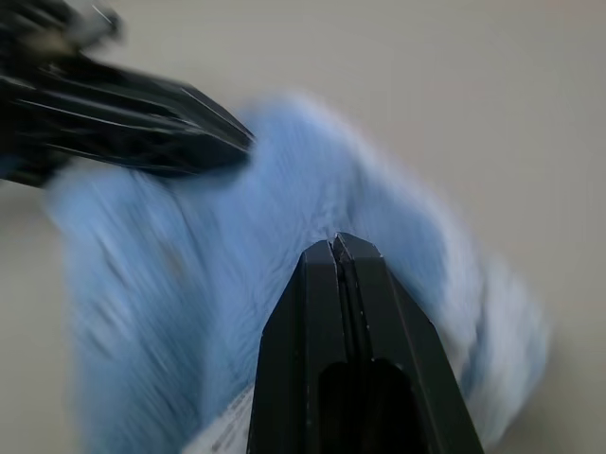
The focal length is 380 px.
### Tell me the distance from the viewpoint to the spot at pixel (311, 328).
Approximately 6.2 cm

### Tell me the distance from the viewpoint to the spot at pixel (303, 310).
Approximately 6.6 cm

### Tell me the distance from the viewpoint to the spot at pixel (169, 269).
Approximately 10.7 cm

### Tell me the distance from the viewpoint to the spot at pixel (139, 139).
Approximately 11.8 cm

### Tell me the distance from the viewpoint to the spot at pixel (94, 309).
Approximately 10.0 cm

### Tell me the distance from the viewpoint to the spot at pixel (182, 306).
Approximately 9.8 cm

